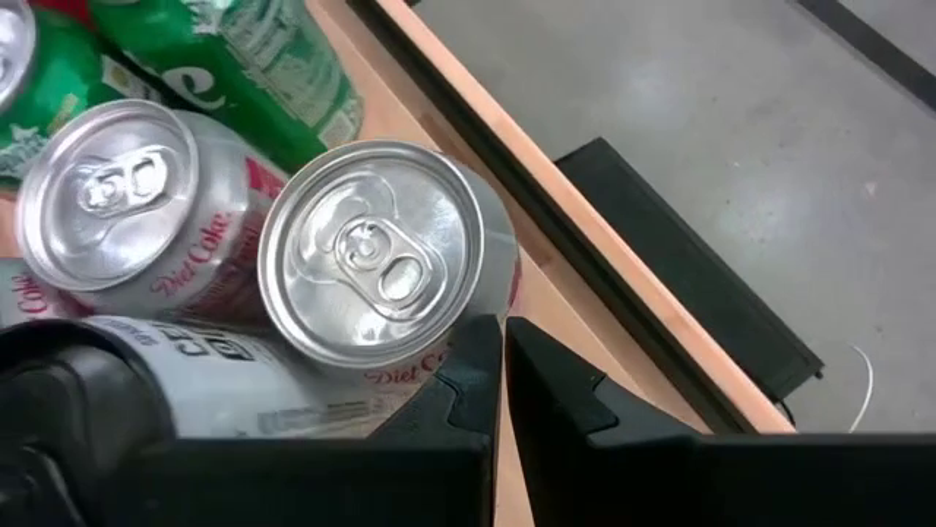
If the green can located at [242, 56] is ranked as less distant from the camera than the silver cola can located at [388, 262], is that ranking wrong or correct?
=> wrong
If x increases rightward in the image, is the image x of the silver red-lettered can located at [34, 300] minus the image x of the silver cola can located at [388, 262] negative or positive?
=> negative
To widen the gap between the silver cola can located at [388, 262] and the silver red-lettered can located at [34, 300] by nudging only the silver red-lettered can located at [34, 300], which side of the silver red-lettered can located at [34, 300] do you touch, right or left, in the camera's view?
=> right
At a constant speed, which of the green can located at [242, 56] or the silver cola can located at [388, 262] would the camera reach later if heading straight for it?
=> the green can
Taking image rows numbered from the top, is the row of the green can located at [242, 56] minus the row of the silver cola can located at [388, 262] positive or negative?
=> negative
